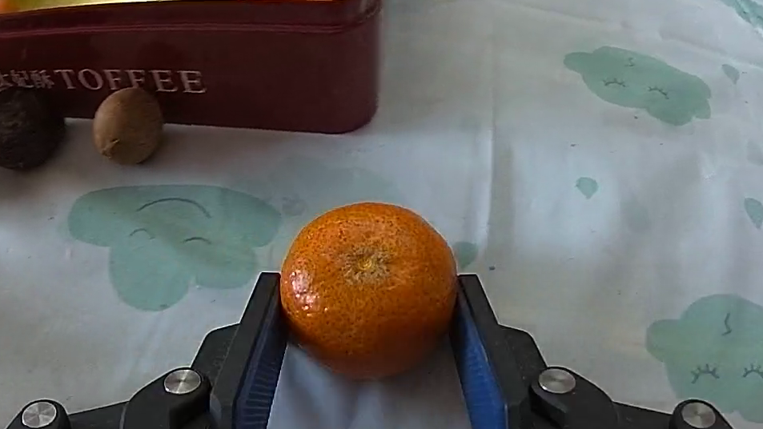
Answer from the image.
If the orange located at (368, 274) and the dark wrinkled fruit located at (17, 130) exchange spots in this image, where does the dark wrinkled fruit located at (17, 130) sit relative to the orange located at (368, 274), left or right?

right

From the viewpoint of someone looking back toward the camera, is the orange located at (368, 274) right of the dark wrinkled fruit located at (17, 130)?

no

If you cropped rows off the top of the photo one at a time, which of the orange located at (368, 274) or the dark wrinkled fruit located at (17, 130) would disappear first?

the dark wrinkled fruit

With a gradient filter shading the upper part of the frame, which of the dark wrinkled fruit located at (17, 130) or the orange located at (368, 274) receives heavier shading?

the dark wrinkled fruit

